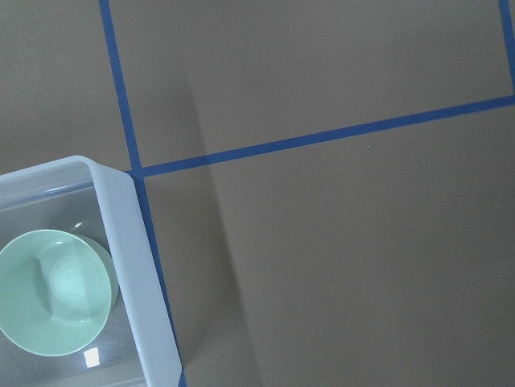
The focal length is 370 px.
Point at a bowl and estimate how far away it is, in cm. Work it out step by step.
Position in the image: (58, 276)
Endpoints: (59, 230), (59, 355)
Size in the image = 355 − 230 = 125 px
Actual size ≈ 12.2 cm
Depth = focal length × actual size ÷ size in the image = 370 × 12.2 ÷ 125 = 36.1 cm
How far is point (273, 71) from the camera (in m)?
0.382
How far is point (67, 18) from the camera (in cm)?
38.6
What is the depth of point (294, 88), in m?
0.382
